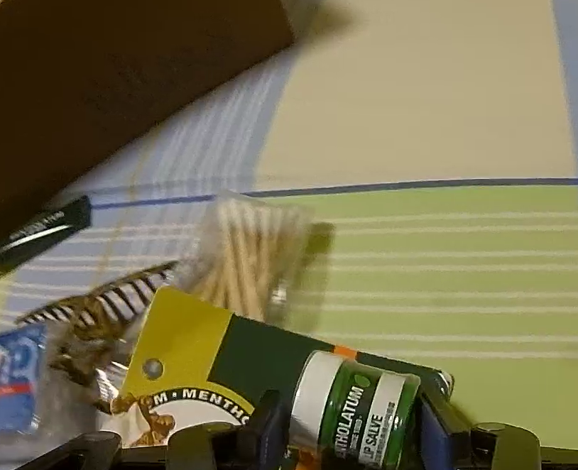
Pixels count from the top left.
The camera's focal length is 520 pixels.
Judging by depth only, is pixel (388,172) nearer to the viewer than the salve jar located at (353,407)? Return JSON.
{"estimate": false}
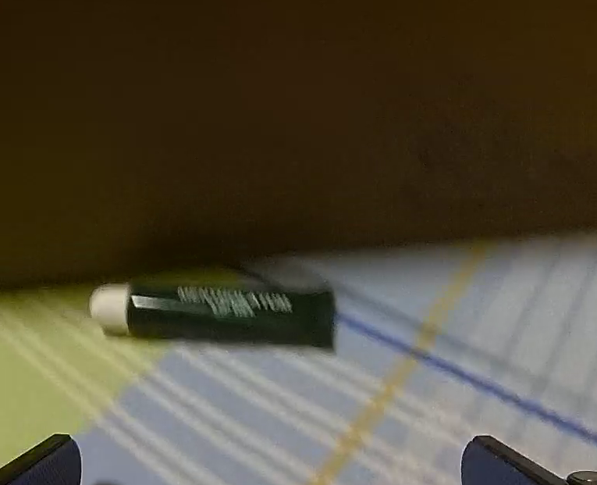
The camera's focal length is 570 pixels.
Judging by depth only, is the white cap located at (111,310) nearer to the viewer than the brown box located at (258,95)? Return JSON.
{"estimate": false}
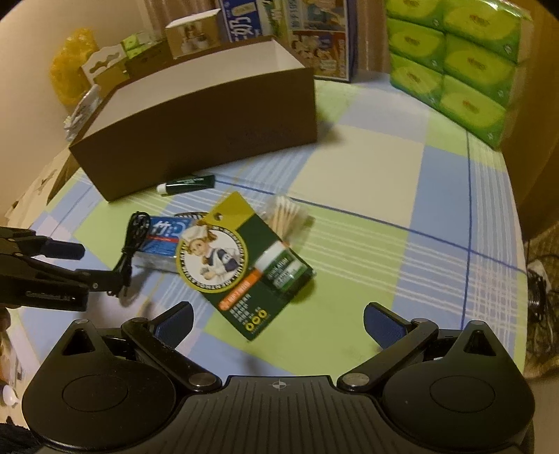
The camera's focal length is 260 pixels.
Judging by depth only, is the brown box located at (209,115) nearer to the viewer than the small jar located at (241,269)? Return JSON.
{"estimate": false}
